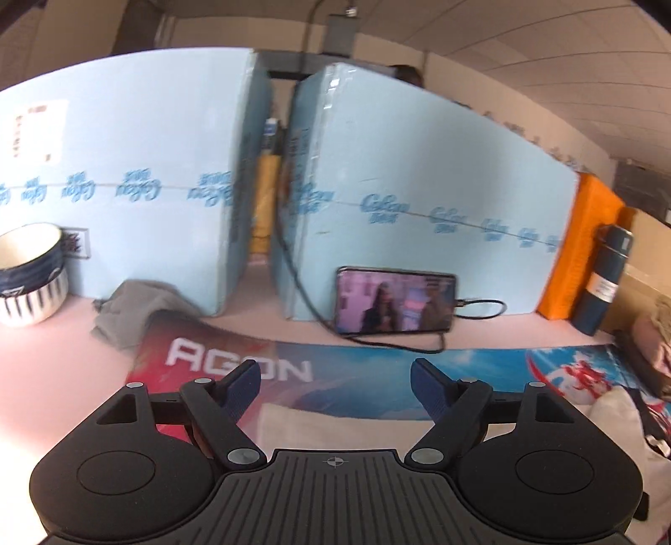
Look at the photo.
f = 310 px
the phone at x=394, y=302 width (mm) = 75
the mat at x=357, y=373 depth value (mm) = 285
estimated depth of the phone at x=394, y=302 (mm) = 359
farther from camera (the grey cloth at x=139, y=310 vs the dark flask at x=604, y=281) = dark flask
